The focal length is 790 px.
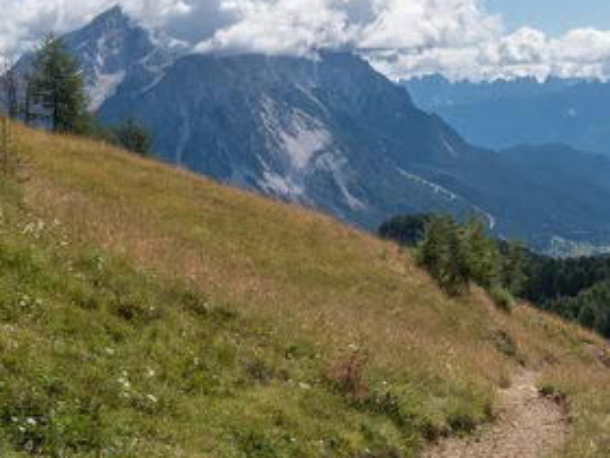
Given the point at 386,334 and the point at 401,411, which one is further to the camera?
the point at 386,334

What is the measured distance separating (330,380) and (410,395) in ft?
6.25

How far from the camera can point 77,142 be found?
3909 cm

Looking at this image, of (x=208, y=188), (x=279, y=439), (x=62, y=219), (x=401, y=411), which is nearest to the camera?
(x=279, y=439)

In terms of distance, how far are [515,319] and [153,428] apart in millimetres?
31492

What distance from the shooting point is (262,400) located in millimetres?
13315

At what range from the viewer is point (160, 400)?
12.3m

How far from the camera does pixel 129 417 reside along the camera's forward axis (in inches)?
450

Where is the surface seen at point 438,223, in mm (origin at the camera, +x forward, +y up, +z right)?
(39860, 261, 6848)

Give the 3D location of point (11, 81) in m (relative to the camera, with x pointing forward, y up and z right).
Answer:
(61.93, 10.98, -21.78)

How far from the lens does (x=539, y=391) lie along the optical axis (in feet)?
73.8

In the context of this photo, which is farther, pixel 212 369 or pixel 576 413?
pixel 576 413

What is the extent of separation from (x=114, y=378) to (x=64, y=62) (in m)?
69.9

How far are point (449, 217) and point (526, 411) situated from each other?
874 inches

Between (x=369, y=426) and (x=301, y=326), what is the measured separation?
4.27m

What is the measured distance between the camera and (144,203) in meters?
31.0

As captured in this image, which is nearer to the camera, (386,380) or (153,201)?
(386,380)

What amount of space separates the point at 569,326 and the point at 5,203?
34796mm

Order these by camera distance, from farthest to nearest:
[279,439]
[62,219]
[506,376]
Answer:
[506,376] → [62,219] → [279,439]

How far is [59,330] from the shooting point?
1314 centimetres

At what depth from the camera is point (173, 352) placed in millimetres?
14011

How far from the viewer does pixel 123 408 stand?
11602mm

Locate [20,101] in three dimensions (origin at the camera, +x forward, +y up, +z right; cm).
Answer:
(7828, 1204, -2674)
